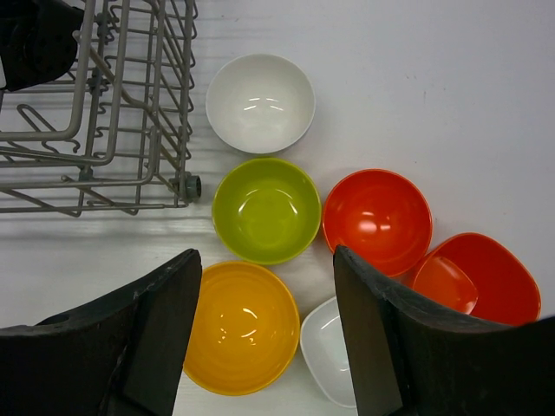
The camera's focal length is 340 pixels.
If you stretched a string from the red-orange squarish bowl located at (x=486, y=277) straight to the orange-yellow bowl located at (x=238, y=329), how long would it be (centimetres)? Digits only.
27.0

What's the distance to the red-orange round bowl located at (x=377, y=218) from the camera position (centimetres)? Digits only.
38.1

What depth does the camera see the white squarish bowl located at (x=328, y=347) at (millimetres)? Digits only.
369

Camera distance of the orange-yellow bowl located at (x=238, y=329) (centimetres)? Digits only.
35.8

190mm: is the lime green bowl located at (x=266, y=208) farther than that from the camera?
yes

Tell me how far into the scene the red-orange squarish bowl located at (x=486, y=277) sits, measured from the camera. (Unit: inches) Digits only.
14.4

